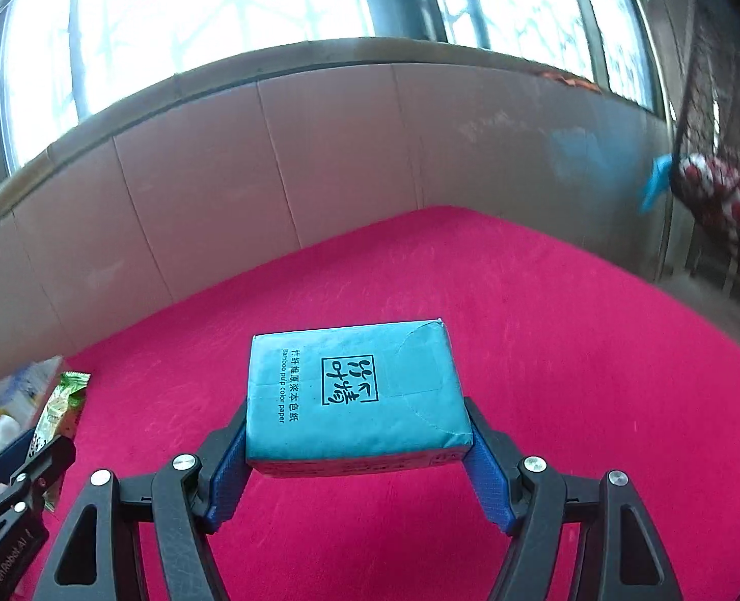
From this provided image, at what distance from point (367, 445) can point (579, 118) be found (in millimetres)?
900

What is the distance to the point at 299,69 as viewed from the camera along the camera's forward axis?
0.361 metres

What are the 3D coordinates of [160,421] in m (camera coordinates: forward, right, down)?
(0.203, -0.174, 0.098)

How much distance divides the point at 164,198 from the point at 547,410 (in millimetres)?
448

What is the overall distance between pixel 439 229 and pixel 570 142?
540 mm

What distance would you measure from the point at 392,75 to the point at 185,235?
0.372 metres

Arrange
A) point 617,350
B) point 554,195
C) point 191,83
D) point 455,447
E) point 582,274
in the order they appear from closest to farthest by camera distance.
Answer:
point 455,447
point 617,350
point 582,274
point 191,83
point 554,195

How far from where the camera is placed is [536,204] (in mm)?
616

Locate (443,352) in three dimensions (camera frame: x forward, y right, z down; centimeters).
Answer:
(10.9, 2.6, 1.9)

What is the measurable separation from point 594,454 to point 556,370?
0.224 feet

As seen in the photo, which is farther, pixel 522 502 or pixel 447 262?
pixel 447 262

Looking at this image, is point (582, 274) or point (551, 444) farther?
point (582, 274)

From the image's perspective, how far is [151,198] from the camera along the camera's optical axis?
31.2cm

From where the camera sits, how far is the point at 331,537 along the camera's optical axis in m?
0.124

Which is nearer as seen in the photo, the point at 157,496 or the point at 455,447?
the point at 157,496

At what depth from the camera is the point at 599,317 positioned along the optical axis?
0.691ft

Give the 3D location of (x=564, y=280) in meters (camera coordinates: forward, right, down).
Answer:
(0.263, 0.189, -0.021)

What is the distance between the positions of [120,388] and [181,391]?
0.099 m

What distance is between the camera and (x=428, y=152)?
45.5cm

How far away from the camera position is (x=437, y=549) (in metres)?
0.110

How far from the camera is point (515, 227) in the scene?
37.5 cm

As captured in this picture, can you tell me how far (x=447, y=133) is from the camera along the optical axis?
17.87 inches

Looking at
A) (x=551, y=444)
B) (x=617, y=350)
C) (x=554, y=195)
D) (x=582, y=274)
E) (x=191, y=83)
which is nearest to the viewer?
(x=551, y=444)
